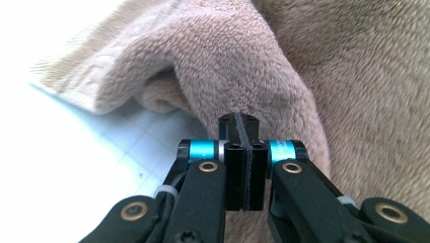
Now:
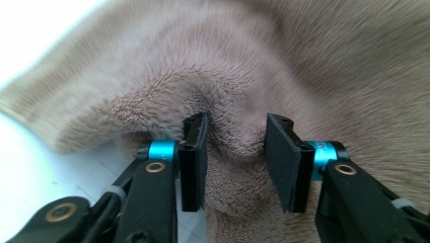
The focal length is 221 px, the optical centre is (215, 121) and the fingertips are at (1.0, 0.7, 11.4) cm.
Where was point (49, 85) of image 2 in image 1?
[74, 61]
